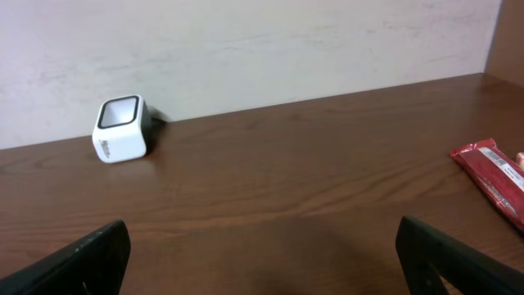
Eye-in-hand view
Lateral shift needed to align the end effector with the reddish packet? Answer: The arm's lateral step to align the jaws with the reddish packet is 26.5 cm to the right.
Is the reddish packet still farther away than 30 cm along the line the tool tip is pointing? (yes/no) Answer: no
